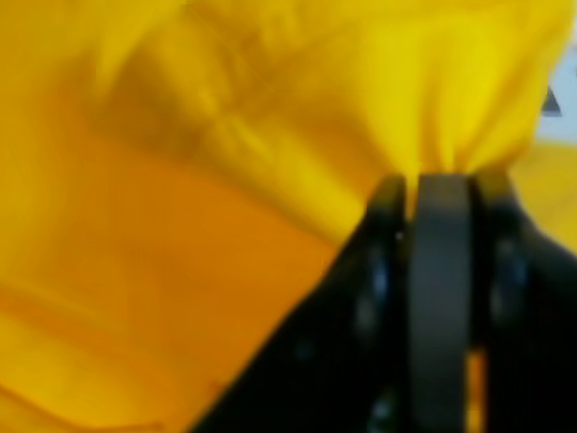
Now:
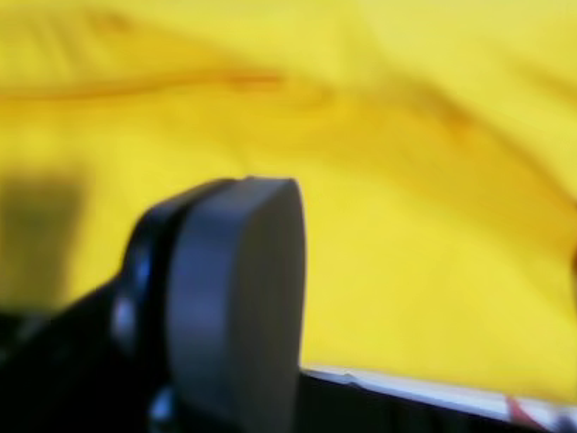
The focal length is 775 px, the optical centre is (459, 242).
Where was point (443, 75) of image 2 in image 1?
out of view
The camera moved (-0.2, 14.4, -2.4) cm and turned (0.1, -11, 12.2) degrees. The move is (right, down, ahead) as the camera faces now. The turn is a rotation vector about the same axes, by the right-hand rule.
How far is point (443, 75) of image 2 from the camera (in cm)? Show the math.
In image 1: out of view, so can't triangulate
Depth ~ 22.8 cm
